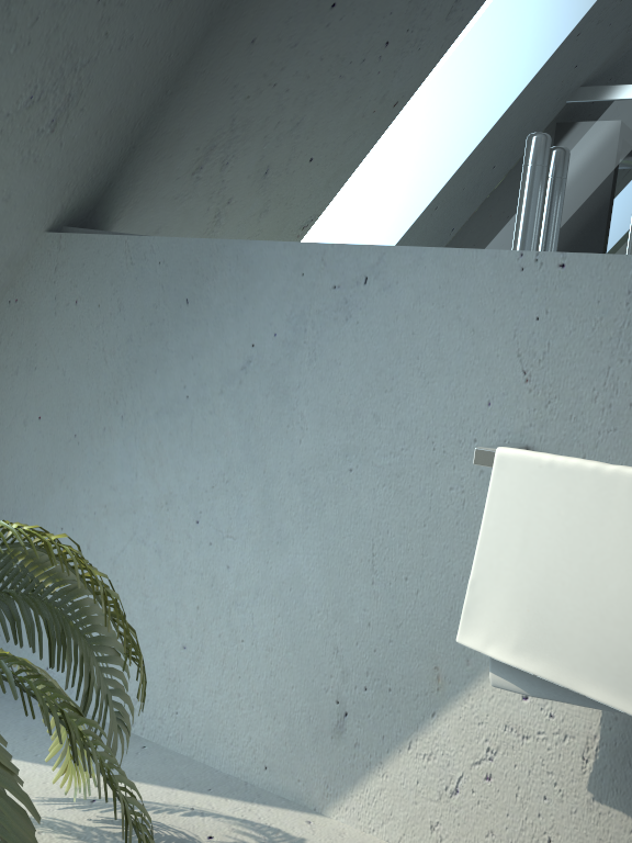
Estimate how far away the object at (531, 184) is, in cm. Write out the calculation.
Endpoints: (540, 132), (524, 251)
Actual size ≈ 23.0 cm
Size in pixels = sqrt((540 - 524)^2 + (251 - 132)^2) = 120 px
Focal length ≈ 970 px
Distance = focal length * actual size / size in pixels = 970 * 23.0 / 120 = 185.9 cm
